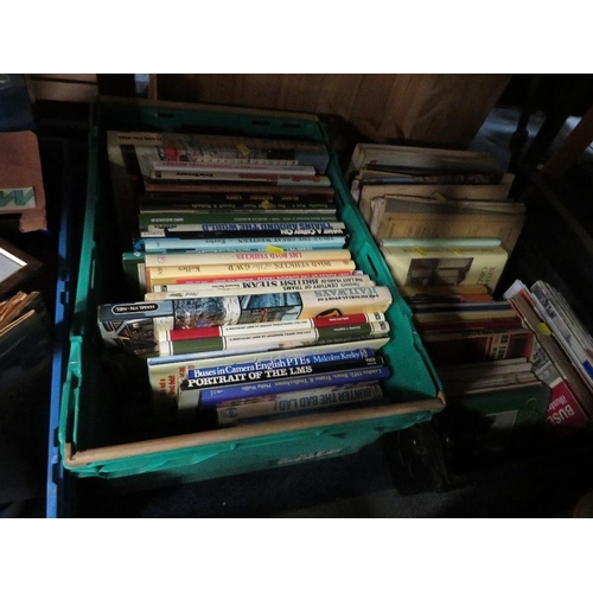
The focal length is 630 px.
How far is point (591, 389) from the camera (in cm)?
84.5
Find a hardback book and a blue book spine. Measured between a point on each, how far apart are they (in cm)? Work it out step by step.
Hardback book: pixel (230, 312), depth: about 72.1 cm
Blue book spine: pixel (240, 243), depth: about 77.8 cm
Offset in the image plane: about 8.3 cm
Depth offset = 77.8 - 72.1 = 5.7 cm
Total distance = sqrt(offset in the image plane^2 + depth offset^2) = sqrt(8.3^2 + 5.7^2) = 10.1 cm
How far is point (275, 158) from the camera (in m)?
0.872
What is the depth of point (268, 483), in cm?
90.0
